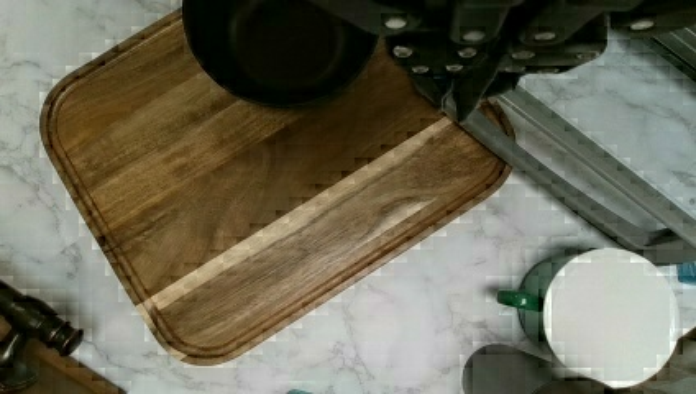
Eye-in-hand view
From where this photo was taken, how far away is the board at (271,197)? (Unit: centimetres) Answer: Roughly 48.5 centimetres.
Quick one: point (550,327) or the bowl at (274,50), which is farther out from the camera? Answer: The farther one is the bowl at (274,50).
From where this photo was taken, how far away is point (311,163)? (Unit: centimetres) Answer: Roughly 48.9 centimetres.
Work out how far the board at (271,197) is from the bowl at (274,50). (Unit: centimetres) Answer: 14.4 centimetres
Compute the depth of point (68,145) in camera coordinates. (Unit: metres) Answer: Its depth is about 0.485 metres.
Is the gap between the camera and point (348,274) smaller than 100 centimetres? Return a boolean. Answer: true
